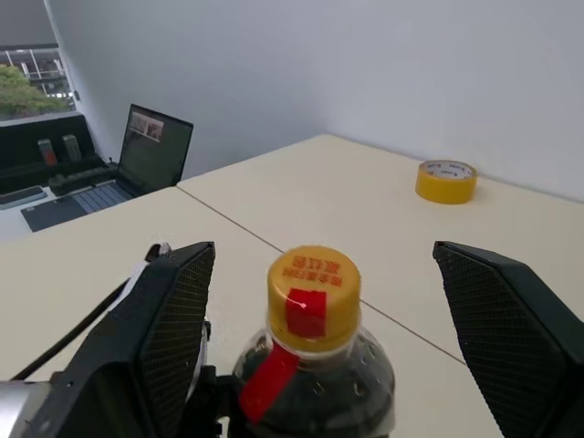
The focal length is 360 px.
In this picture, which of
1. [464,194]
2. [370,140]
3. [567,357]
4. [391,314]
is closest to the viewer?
[567,357]

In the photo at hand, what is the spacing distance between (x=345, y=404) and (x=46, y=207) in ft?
2.967

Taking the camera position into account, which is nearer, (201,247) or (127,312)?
(127,312)

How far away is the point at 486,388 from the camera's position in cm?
7.9

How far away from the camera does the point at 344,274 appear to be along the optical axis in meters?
0.095

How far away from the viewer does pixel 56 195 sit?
2.767 feet

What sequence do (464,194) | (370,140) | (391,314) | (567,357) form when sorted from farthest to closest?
(370,140)
(464,194)
(391,314)
(567,357)

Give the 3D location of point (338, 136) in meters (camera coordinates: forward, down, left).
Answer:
(0.784, -0.180, -0.111)

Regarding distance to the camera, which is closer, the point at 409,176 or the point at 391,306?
the point at 391,306

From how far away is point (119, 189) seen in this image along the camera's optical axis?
0.867 meters

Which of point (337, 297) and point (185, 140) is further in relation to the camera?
point (185, 140)

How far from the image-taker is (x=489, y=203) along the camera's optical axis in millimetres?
525

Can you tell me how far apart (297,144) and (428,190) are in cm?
32.2

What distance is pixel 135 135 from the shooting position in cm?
84.9

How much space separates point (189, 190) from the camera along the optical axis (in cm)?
57.8

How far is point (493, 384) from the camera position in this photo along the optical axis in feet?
0.251

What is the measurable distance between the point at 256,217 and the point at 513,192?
1.291 feet

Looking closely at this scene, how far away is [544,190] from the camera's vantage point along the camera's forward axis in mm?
540

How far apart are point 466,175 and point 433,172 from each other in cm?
4.6

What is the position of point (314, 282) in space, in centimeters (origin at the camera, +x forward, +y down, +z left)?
(9.2, 1.6, -0.7)

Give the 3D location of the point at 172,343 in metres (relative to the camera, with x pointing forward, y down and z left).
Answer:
(0.068, 0.024, 0.022)

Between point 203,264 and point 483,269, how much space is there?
0.067 metres

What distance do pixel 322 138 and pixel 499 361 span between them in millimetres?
742
